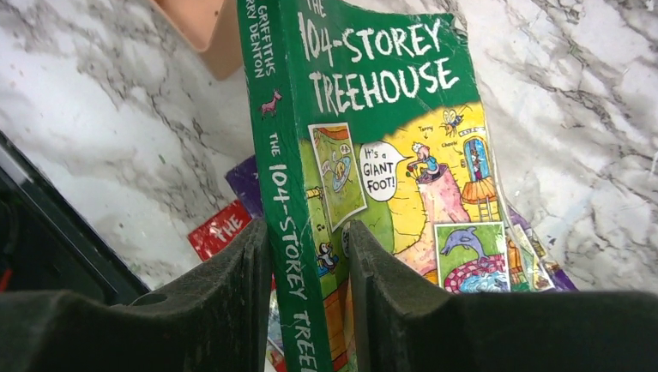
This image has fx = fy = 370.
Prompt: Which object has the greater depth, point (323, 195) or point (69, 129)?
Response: Point (69, 129).

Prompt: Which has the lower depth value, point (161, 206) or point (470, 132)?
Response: Point (470, 132).

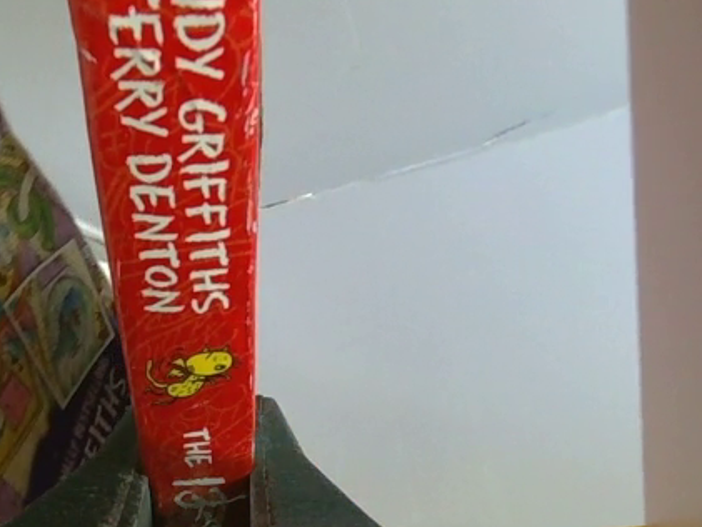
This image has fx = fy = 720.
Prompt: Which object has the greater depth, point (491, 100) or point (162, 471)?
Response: Point (491, 100).

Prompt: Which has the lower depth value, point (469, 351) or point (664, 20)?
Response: Point (664, 20).

